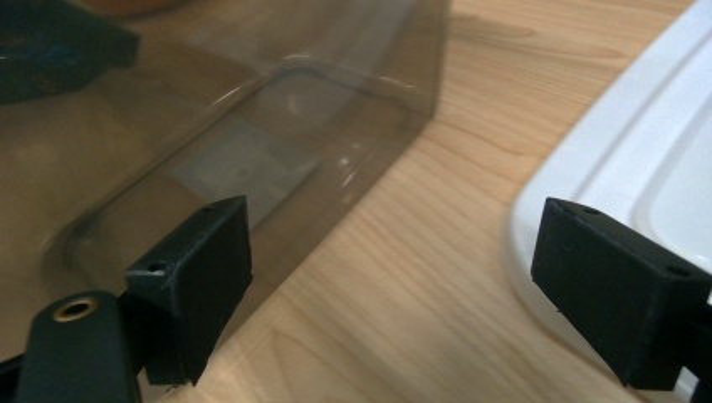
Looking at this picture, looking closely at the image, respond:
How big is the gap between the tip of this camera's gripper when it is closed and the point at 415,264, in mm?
37

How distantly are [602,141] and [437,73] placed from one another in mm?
94

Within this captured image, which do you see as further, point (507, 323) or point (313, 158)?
point (313, 158)

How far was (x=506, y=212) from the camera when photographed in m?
0.149

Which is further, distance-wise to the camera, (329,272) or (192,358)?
(329,272)

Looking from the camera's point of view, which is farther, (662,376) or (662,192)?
(662,192)

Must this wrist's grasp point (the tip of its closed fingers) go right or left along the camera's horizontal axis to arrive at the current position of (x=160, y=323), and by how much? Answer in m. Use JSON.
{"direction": "left", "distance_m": 0.042}

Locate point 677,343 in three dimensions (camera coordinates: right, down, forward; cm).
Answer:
(5.4, 2.4, 6.1)

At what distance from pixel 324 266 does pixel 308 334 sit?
0.092ft

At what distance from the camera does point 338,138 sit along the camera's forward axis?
19.3 centimetres

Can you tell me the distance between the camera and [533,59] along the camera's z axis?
207 millimetres

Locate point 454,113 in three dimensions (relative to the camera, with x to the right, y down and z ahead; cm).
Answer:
(5.2, -4.6, 19.0)

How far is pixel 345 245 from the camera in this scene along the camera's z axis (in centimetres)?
15.2

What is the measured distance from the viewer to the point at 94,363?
4.8cm

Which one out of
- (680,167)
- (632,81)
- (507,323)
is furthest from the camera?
(632,81)

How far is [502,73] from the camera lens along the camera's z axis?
0.669 feet

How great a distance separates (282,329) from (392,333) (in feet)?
0.132

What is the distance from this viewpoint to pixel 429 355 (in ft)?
0.395

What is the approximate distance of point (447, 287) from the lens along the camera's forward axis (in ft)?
0.437

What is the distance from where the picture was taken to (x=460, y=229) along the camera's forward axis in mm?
147

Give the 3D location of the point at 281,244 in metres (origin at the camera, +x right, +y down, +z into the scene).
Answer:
(-0.032, 0.019, 0.159)

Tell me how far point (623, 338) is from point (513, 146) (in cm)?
11.8

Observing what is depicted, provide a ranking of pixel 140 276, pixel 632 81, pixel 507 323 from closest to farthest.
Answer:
pixel 140 276 < pixel 507 323 < pixel 632 81

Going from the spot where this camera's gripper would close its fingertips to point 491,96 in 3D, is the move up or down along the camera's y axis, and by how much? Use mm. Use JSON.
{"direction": "up", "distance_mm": 62}

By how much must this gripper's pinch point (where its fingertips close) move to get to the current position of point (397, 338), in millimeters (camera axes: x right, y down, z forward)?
(6, 41, 13)

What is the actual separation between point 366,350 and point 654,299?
0.087m
